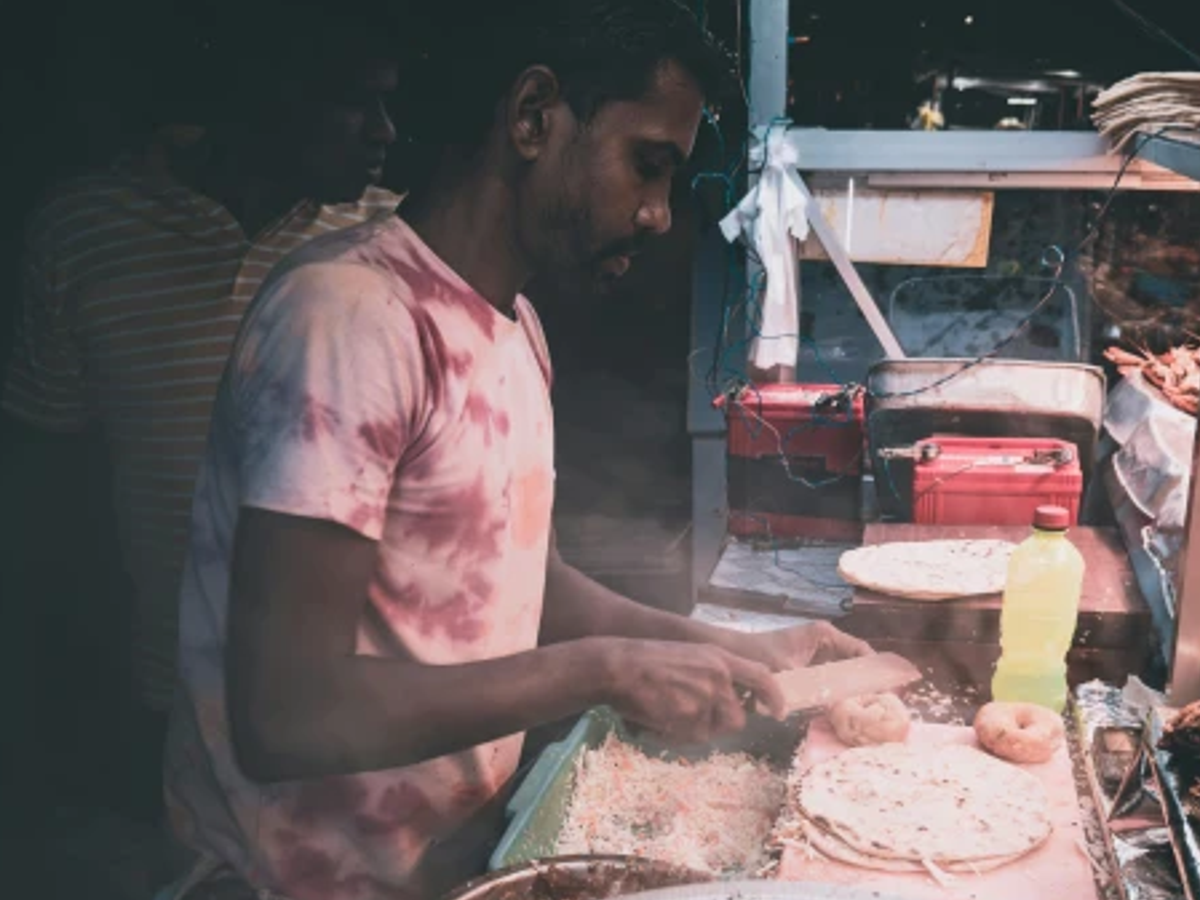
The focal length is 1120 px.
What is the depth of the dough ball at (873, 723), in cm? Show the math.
Endpoints: (829, 724), (911, 714)
Actual size ≈ 19.8 cm
Size in pixels = √((911 - 829)² + (724 - 714)²) = 83 px
Depth = focal length × actual size / size in pixels = 1120 × 19.8 / 83 = 267.2 cm
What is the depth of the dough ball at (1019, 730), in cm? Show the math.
Endpoints: (973, 732), (1064, 732)
Actual size ≈ 21.2 cm
Size in pixels = 1064 - 973 = 91 px
Depth = focal length × actual size / size in pixels = 1120 × 21.2 / 91 = 260.9 cm
